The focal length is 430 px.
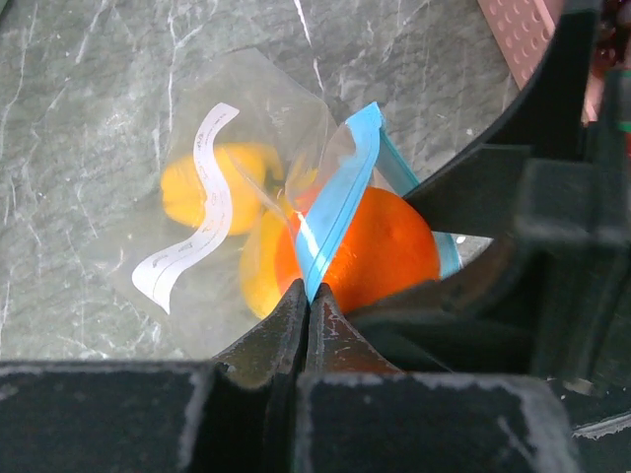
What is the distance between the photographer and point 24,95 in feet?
1.193

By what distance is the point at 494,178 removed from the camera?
17.3cm

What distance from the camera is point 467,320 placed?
11.5 centimetres

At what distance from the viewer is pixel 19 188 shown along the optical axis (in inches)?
14.46

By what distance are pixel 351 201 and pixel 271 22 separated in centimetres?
28.4

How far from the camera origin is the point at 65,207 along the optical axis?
36.8 cm

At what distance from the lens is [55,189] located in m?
0.367

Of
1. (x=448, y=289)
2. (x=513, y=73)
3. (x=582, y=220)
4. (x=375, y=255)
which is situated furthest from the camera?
(x=513, y=73)

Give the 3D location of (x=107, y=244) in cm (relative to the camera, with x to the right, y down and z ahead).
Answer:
(-17.8, 0.7, 37.0)

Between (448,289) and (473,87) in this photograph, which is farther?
(473,87)

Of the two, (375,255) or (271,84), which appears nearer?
(375,255)

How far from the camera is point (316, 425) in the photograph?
0.032 metres

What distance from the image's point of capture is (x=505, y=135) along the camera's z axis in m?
0.160

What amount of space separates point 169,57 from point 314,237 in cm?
30.1

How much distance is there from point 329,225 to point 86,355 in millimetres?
332

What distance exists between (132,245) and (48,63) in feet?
0.549

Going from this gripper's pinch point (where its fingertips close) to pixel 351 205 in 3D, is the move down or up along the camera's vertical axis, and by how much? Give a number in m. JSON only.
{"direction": "up", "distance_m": 0.029}

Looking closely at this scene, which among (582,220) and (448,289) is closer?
(582,220)

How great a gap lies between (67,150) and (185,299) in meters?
0.162

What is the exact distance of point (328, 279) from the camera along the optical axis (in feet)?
0.539

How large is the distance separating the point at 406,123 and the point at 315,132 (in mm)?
81

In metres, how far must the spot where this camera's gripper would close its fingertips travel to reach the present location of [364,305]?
0.023

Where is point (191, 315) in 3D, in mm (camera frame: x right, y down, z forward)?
(-104, 67, 362)

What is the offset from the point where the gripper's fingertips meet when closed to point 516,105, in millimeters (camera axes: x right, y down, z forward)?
(73, -66, 2)

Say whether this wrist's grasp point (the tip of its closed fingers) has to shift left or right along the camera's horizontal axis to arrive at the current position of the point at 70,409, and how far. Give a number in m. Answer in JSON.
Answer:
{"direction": "left", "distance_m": 0.018}

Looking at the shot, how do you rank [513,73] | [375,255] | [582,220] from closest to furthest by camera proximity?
[582,220] < [375,255] < [513,73]

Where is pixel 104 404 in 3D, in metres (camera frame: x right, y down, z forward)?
(-0.016, 0.013, 0.033)
